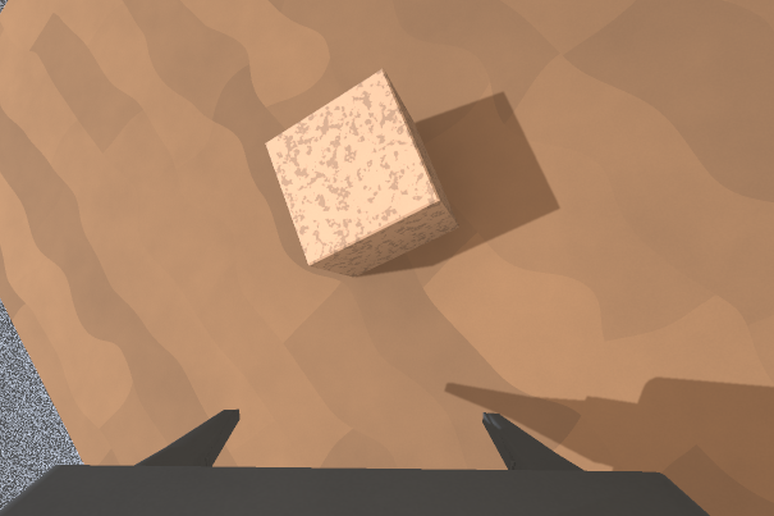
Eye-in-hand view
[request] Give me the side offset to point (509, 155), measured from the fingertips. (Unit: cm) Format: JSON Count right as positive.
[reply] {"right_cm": 7.0}
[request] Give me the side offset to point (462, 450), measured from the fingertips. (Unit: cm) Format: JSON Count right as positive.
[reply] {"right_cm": 4.7}
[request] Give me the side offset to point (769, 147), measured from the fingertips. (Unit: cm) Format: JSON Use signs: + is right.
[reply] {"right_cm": 15.9}
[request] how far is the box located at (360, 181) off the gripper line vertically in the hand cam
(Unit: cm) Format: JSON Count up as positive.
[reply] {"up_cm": 8.5}
